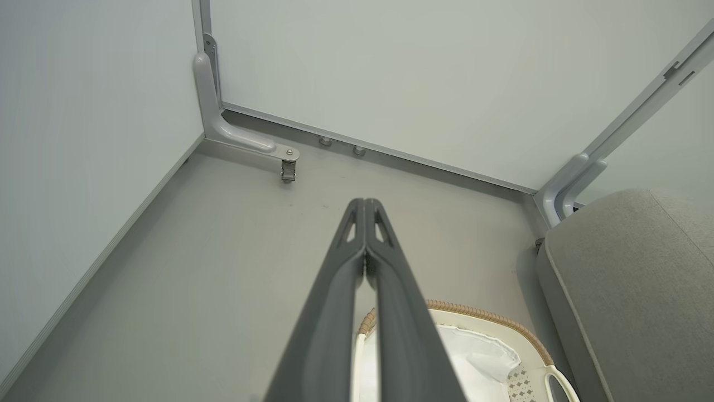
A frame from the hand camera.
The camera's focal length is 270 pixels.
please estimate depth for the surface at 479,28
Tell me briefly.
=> The surface at 479,28 sits 503 mm from the camera.
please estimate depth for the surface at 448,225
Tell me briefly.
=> The surface at 448,225 sits 689 mm from the camera.
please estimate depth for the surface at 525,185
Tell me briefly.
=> The surface at 525,185 sits 774 mm from the camera.
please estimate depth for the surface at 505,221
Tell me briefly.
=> The surface at 505,221 sits 761 mm from the camera.
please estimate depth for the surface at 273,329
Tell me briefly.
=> The surface at 273,329 sits 429 mm from the camera.
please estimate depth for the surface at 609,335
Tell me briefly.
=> The surface at 609,335 sits 413 mm from the camera.
